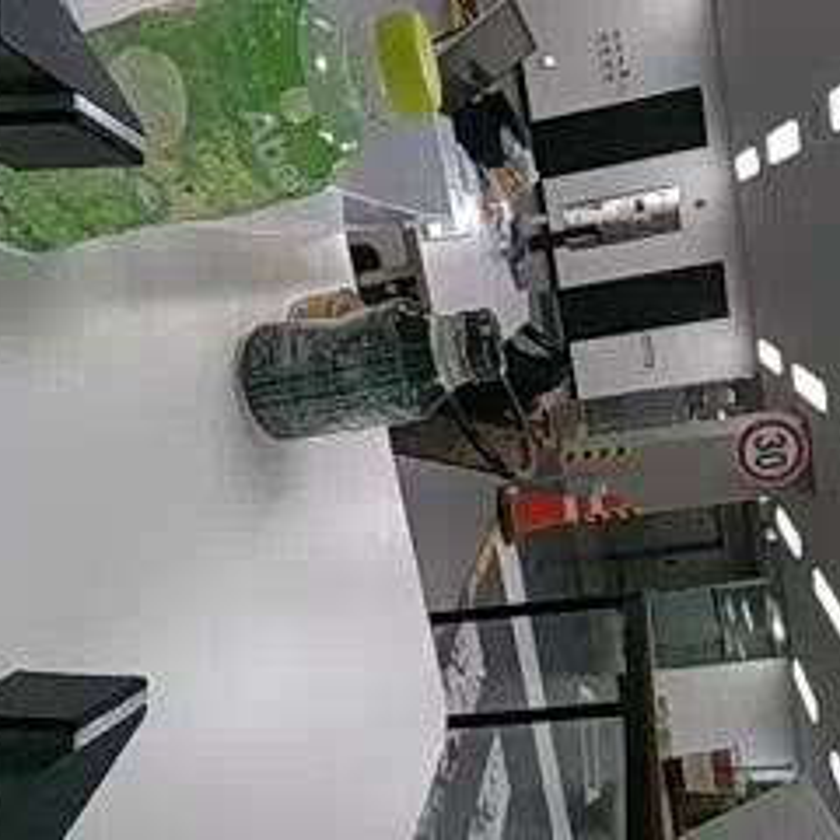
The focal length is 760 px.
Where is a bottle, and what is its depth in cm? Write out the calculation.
Position in the image: (362, 372)
Edge pixels: (239, 387), (499, 347)
Size in pixels = √((499 - 239)² + (387 - 347)²) = 263 px
Real size ≈ 13.8 cm
Distance = focal length · real size / size in pixels = 760 · 13.8 / 263 = 39.9 cm
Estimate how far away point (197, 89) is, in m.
0.211
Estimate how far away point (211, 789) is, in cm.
32.5
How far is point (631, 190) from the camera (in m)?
10.099
